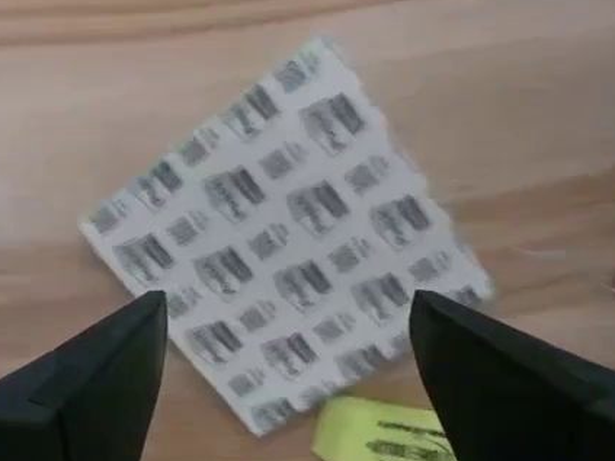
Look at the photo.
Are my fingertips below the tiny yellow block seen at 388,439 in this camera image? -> no
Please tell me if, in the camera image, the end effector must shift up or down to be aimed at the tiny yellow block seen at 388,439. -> down
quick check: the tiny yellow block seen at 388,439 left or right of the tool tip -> right
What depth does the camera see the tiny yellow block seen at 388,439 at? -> 13.8 cm
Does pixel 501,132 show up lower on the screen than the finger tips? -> no
